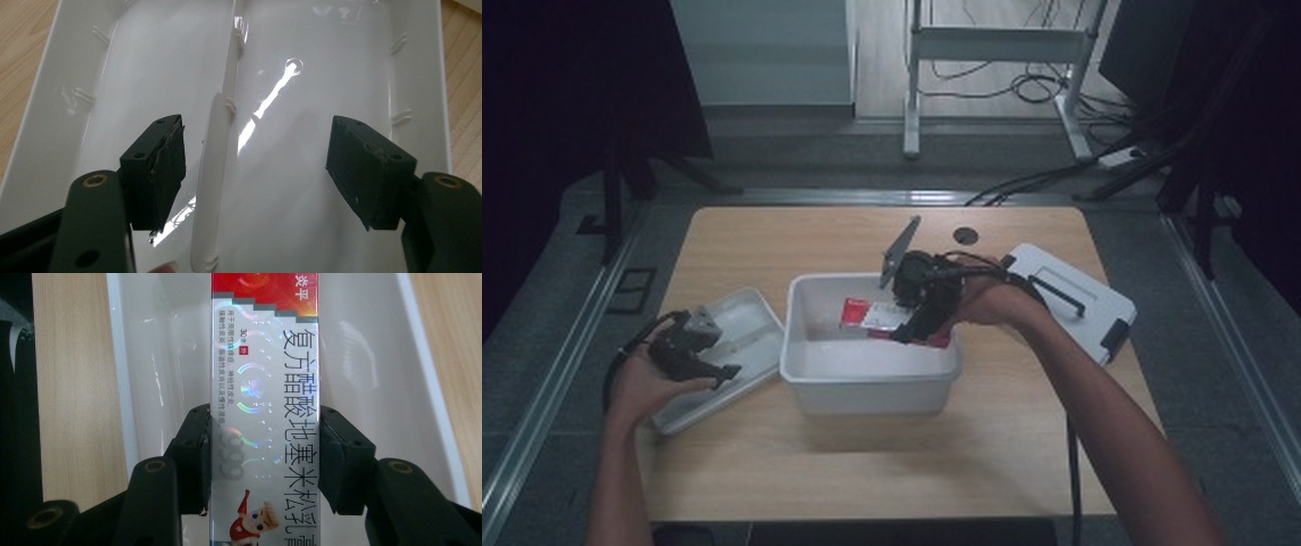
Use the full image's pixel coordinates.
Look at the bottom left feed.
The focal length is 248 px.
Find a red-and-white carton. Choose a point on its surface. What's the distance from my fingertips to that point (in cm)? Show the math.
Where the fingertips would meet: pixel (259, 423), depth ≈ 11.2 cm
Red-and-white carton: pixel (264, 386), depth ≈ 9.0 cm
Forward = object depth − fingertip depth = 9.0 − 11.2 = -2.2 cm
Right of the fingertips ≈ 0.0 cm
Down from the fingertips ≈ -1.5 cm
Straight-line distance = √(forward² + right² + down²) = √((-2.2)² + 0.0² + (-1.5)²) = 2.7 cm
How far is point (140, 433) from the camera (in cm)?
25.7
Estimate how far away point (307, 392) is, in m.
0.09
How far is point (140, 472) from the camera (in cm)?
6.6
